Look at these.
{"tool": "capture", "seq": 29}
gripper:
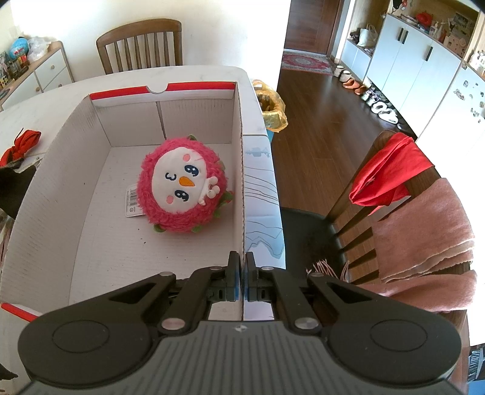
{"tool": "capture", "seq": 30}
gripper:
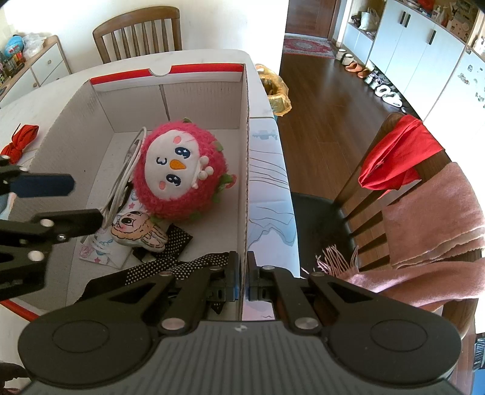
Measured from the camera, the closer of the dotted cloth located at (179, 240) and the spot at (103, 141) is the dotted cloth located at (179, 240).
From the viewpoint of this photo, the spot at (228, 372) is 40 mm away.
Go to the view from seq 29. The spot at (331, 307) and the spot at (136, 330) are 58 mm apart.
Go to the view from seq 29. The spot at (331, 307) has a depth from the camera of 62 mm.
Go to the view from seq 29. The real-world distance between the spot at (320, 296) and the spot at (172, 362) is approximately 53 mm.
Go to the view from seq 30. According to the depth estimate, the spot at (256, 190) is 249 mm from the camera.
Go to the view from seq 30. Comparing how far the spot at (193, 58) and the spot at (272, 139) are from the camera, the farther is the spot at (193, 58).
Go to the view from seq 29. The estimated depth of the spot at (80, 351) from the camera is 37 mm.
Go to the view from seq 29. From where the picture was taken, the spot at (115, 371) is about 35 mm away.
